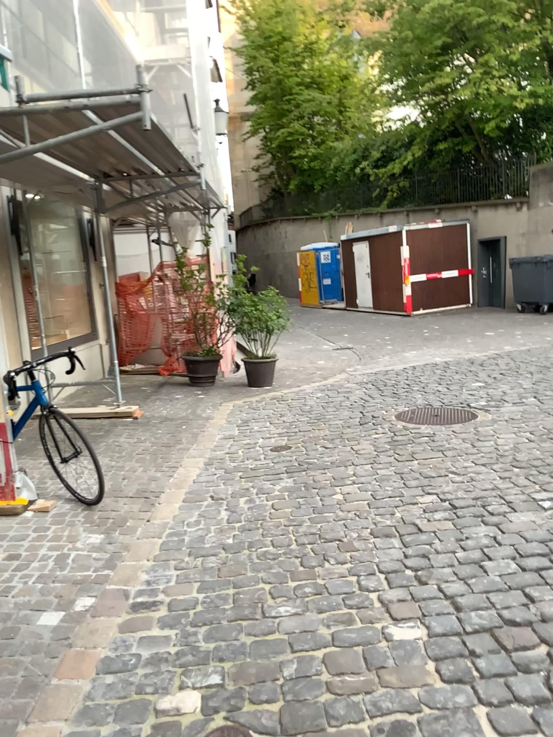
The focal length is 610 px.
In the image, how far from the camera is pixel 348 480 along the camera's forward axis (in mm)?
4055

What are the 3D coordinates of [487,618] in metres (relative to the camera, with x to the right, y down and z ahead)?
(0.83, 1.00, 2.42)

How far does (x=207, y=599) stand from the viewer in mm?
2732

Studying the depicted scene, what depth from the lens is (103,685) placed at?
2207 mm

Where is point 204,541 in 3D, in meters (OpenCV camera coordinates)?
(-0.39, 0.94, 3.30)

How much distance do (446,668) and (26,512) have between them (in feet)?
8.68

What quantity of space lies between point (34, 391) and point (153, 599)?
5.56ft

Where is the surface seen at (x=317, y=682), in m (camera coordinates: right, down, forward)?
(0.14, 1.11, 2.14)

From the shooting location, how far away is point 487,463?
13.7ft

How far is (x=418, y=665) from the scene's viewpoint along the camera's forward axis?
219cm

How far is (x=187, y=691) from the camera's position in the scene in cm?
215

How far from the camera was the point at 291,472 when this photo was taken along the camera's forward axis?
4309 mm

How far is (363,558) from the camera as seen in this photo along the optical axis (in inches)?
118

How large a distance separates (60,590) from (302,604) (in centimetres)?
114

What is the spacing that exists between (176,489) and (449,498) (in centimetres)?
177

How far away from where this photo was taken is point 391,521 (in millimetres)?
3383
